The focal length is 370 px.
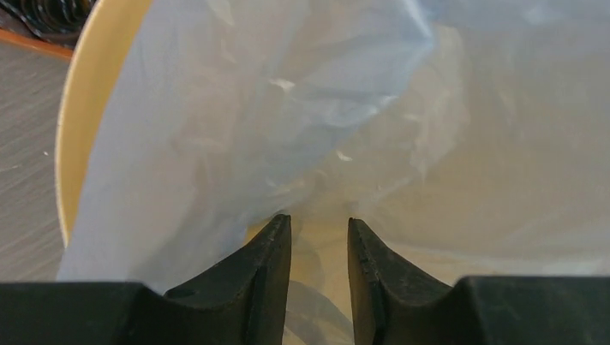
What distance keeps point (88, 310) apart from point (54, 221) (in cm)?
38.3

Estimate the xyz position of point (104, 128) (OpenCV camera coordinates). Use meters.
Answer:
(-0.067, -0.015, 0.128)

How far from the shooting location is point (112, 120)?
12.9 cm

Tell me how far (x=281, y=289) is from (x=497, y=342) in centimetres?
8.9

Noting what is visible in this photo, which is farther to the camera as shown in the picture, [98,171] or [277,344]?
[98,171]

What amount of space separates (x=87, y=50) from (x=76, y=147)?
0.031m

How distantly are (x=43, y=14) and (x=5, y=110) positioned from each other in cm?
9.8

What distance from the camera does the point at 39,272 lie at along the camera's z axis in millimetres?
353

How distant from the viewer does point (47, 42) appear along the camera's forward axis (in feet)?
0.957

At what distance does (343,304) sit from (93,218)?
0.105 meters

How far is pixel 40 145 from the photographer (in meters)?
0.344

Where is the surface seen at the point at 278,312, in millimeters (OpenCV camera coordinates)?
(-7, 41, 107)

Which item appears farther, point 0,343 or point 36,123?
point 36,123

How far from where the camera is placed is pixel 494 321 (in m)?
0.031

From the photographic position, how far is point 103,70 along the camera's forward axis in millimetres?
124

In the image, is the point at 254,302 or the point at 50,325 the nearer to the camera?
the point at 50,325

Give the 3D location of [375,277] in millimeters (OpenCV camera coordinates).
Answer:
(16, 24, 84)

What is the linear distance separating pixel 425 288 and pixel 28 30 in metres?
0.331

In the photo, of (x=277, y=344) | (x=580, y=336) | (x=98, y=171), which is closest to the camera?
(x=580, y=336)

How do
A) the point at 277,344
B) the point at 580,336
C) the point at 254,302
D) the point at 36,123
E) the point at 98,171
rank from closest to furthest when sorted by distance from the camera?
1. the point at 580,336
2. the point at 254,302
3. the point at 277,344
4. the point at 98,171
5. the point at 36,123

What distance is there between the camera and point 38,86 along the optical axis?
1.115 feet

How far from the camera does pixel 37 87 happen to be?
1.116 feet

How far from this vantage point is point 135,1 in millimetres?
125
